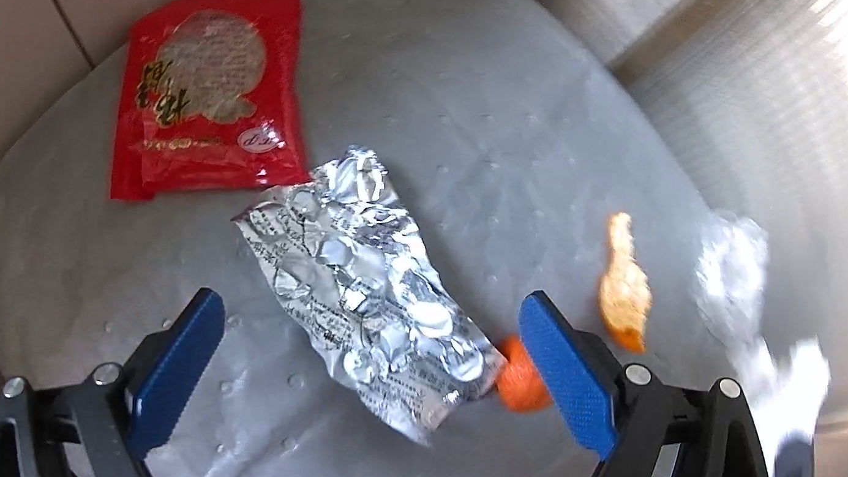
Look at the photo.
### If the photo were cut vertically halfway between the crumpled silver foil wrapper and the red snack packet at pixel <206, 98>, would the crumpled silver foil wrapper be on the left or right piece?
right

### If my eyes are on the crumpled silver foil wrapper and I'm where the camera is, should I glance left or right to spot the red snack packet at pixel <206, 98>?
left

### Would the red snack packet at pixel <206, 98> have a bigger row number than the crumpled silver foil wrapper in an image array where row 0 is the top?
no

